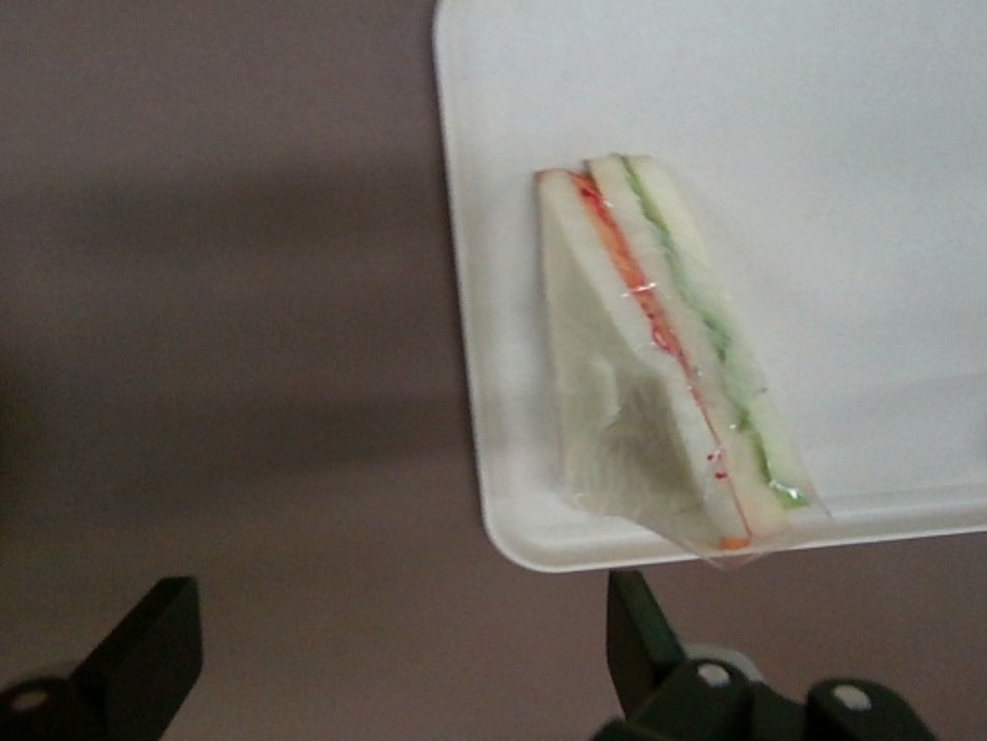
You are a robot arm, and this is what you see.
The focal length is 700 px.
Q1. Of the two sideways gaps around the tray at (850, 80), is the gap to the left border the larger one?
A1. Yes.

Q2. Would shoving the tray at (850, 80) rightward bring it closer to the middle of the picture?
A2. No.

